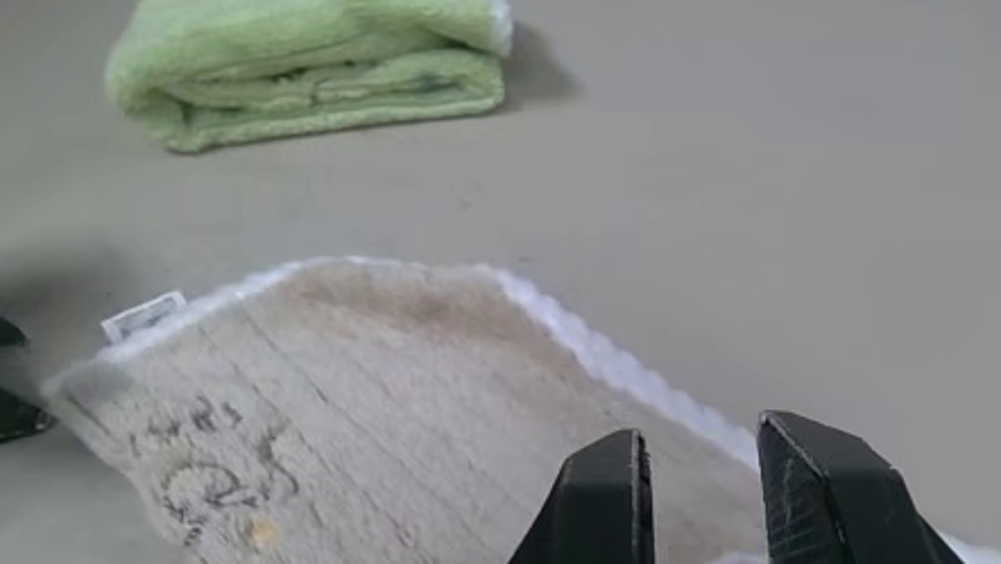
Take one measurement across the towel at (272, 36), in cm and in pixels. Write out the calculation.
Real size ≈ 14.4 cm
Opposite edges: (110, 59), (505, 5)
Apparent size = sqrt((505 - 110)^2 + (59 - 5)^2) = 399 px
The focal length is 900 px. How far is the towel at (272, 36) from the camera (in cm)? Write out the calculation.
Distance from the camera = focal length * real size / apparent size = 900 * 14.4 / 399 = 32.5 cm
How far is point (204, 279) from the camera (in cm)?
26.5
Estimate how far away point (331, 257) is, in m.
0.273
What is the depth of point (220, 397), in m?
0.217
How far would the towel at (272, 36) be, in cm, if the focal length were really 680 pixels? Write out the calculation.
Distance from the camera = focal length * real size / apparent size = 680 * 14.4 / 399 = 24.5 cm
